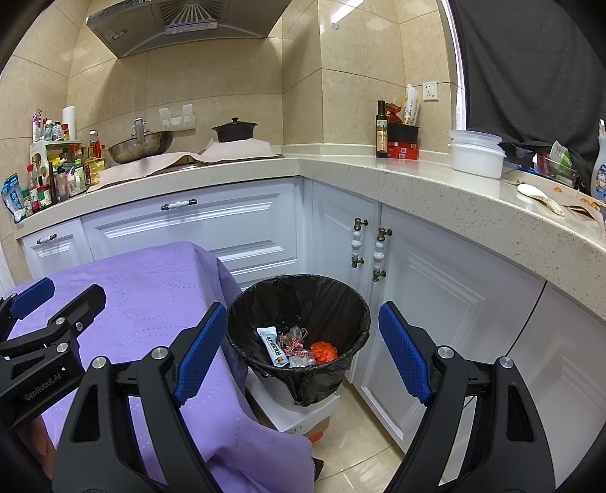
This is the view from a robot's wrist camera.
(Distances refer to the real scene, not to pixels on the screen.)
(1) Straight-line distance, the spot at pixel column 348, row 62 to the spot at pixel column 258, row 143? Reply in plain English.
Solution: Going straight from the spot at pixel column 348, row 62 to the spot at pixel column 258, row 143 covers 51.3 centimetres.
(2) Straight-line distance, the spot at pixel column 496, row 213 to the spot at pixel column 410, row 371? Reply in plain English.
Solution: Going straight from the spot at pixel column 496, row 213 to the spot at pixel column 410, row 371 covers 22.9 centimetres.
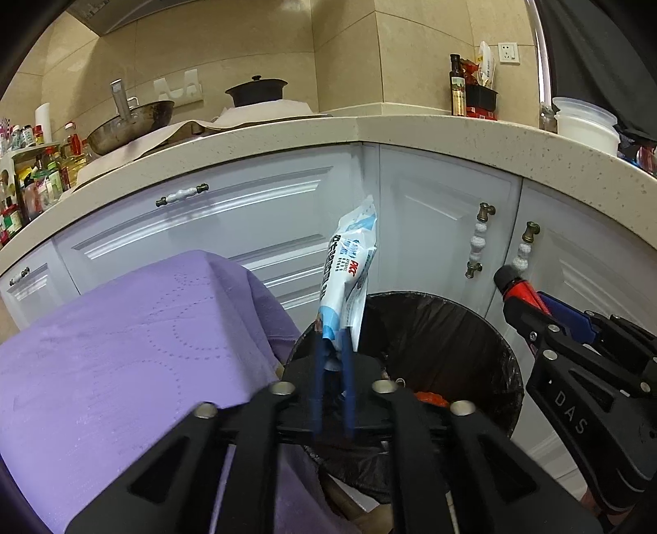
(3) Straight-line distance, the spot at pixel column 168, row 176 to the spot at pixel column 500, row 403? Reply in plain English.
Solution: Going straight from the spot at pixel column 168, row 176 to the spot at pixel column 500, row 403 covers 64.1 centimetres.
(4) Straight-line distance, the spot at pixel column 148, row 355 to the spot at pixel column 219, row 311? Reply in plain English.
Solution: Going straight from the spot at pixel column 148, row 355 to the spot at pixel column 219, row 311 covers 9.1 centimetres.
